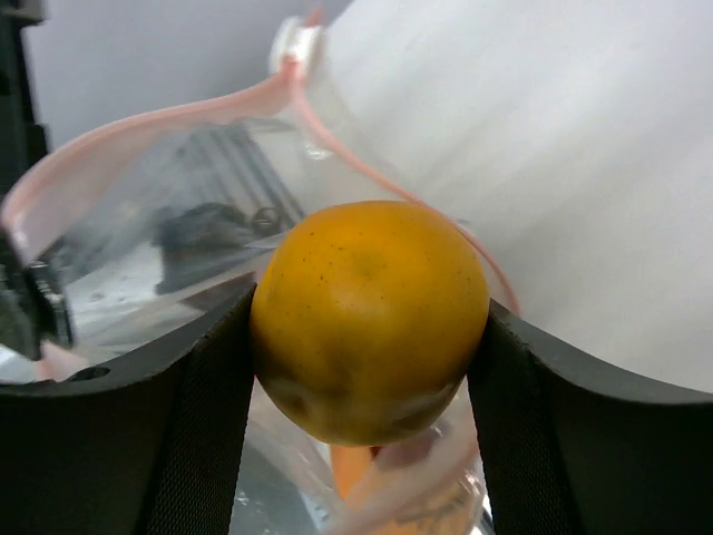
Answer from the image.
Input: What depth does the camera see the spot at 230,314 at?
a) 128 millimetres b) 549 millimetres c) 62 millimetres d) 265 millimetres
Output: a)
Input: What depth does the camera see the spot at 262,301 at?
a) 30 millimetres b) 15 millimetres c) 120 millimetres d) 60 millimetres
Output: c)
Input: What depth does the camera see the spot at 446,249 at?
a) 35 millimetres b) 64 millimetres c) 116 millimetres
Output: c)
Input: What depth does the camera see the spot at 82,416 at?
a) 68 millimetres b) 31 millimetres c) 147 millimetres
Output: a)
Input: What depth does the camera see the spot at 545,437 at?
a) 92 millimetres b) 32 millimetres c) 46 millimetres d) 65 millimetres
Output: a)
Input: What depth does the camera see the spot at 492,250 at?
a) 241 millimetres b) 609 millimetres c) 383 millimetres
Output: c)
